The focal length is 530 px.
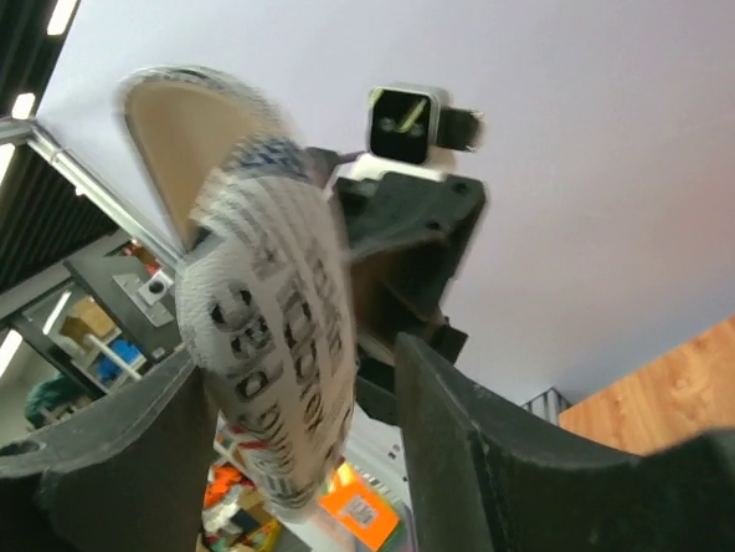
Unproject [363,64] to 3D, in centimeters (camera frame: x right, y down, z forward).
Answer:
(-0.7, -28.1, 71.2)

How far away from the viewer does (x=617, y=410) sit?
0.710 m

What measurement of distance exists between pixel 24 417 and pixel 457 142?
182.24 inches

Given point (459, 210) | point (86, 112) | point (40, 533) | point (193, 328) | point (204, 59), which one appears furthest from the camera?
point (86, 112)

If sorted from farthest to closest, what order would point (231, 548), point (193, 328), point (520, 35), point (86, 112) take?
1. point (231, 548)
2. point (86, 112)
3. point (520, 35)
4. point (193, 328)

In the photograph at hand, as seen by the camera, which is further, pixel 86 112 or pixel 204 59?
pixel 86 112

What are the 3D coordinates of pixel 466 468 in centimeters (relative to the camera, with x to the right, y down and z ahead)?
(1.3, 2.6, 7.3)

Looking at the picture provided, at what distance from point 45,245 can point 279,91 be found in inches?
155.51

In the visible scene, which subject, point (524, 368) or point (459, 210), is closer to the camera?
point (459, 210)

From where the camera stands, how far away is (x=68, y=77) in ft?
2.661

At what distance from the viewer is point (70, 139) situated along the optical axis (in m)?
0.857

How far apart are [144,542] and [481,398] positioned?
59 mm

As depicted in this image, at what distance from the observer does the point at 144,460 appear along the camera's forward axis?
74 mm

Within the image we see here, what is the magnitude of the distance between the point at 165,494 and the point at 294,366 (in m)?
0.054

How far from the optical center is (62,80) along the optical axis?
0.815 meters

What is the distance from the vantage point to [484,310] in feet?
2.704

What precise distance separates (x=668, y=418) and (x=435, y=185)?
0.517 metres

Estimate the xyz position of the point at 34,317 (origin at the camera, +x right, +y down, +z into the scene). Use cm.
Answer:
(-264.1, 33.0, 394.5)

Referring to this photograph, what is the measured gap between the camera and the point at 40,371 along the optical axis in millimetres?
4052

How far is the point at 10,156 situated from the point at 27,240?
102.2 cm

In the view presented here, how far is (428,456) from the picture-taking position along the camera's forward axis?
0.318ft

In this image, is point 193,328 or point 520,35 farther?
point 520,35

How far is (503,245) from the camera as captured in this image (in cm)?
77.4
